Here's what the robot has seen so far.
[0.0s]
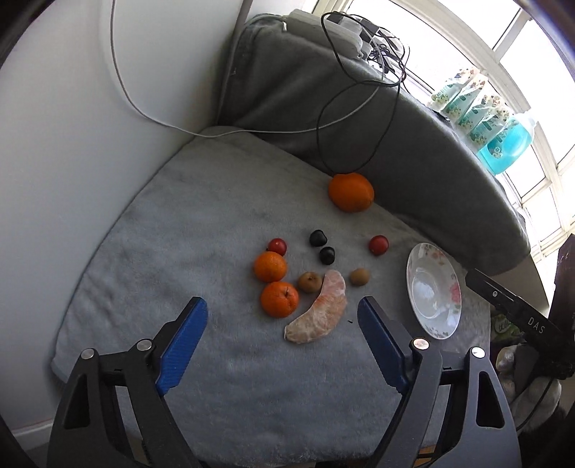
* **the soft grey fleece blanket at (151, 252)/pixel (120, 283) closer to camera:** pixel (120, 283)
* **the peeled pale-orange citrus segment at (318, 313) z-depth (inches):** 9.3
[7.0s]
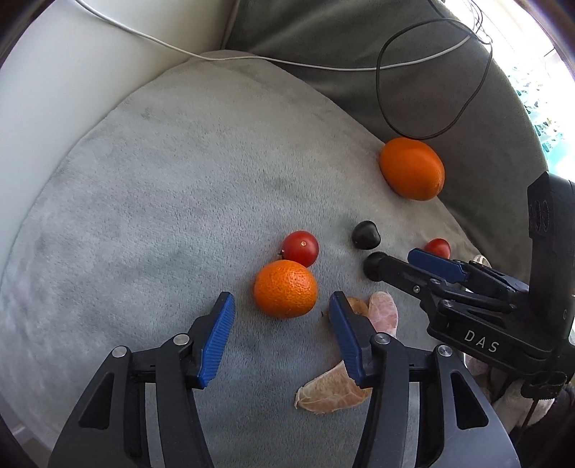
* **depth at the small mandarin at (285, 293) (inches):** 4.5
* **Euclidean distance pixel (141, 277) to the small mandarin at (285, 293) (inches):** 3.4
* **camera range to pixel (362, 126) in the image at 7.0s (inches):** 9.0
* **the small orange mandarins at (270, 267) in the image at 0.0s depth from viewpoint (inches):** 9.4
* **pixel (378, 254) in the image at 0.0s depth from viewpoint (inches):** 12.6
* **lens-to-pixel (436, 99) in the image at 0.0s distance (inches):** 17.1
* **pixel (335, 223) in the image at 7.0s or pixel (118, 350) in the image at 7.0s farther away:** pixel (335, 223) in the image at 7.0s
